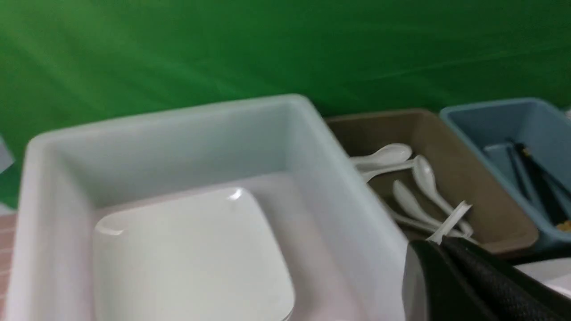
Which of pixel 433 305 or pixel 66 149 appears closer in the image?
pixel 433 305

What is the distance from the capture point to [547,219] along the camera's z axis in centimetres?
63.6

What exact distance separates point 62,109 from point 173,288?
29.8 centimetres

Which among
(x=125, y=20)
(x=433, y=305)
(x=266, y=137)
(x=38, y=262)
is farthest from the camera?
(x=266, y=137)

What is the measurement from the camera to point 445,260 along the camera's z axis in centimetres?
10.1

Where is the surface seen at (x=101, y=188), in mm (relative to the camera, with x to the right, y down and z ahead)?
(-283, 35, 617)

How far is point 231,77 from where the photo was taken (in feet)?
1.974

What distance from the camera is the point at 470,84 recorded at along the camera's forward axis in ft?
2.344

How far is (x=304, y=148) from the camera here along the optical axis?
0.597 meters

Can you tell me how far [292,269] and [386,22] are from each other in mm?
385

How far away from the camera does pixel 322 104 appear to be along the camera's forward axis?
67.4cm

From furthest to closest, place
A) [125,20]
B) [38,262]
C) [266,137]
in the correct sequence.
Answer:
[266,137], [125,20], [38,262]

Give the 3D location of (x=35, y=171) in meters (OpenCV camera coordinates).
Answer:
(-0.313, 0.008, 0.502)

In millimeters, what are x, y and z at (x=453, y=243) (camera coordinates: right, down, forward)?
(45, 21, 110)

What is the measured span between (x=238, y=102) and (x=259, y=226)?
18.9cm

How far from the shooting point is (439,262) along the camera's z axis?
0.329 ft

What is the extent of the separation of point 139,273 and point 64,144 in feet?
0.668

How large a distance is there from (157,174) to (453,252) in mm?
576

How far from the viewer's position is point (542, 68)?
2.375 ft

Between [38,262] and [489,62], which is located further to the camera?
[489,62]

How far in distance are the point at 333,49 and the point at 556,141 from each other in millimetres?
453

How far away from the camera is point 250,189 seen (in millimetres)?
661

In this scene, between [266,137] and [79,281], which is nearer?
[79,281]
